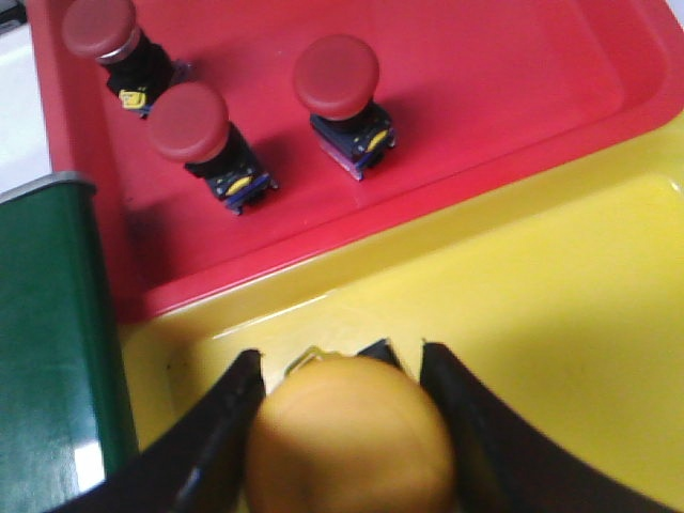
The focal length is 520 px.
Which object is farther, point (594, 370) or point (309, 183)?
point (309, 183)

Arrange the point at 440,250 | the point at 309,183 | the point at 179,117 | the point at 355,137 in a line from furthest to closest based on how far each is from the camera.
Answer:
the point at 309,183
the point at 440,250
the point at 355,137
the point at 179,117

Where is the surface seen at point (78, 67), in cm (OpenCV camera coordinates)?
(-16.2, -11.0, 33.2)

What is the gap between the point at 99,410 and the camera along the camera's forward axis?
219mm

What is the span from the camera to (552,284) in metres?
0.265

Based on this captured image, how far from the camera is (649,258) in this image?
260 mm

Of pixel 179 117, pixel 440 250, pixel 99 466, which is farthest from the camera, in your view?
pixel 440 250

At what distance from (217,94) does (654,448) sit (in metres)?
0.253

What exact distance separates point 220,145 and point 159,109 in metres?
0.033

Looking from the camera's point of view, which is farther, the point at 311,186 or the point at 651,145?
the point at 311,186

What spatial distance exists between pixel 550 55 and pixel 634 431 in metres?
0.198

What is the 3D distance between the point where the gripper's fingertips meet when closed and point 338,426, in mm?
28

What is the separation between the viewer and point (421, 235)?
0.264m

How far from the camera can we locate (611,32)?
28.2 cm

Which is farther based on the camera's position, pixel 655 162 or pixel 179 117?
pixel 655 162

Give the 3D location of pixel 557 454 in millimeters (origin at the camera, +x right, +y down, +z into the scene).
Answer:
(30, 29, 72)

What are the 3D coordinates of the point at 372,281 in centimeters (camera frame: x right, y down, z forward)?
(1.8, 2.0, 27.9)

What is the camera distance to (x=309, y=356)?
0.894ft

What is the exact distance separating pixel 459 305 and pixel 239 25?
22.3 cm

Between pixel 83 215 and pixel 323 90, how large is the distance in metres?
0.126

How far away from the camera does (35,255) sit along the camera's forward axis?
9.42 inches

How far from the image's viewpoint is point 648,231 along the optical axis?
263 mm

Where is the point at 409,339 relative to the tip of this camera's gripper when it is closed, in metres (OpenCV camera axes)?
(0.033, 0.017, 0.153)

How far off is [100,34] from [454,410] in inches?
9.92

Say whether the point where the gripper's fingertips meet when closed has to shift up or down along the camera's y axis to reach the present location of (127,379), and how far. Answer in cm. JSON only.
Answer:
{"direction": "down", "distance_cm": 2.9}

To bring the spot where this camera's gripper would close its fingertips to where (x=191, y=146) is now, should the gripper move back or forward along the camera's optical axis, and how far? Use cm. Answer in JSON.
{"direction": "forward", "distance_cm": 11.5}

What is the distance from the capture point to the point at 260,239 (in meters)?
0.294
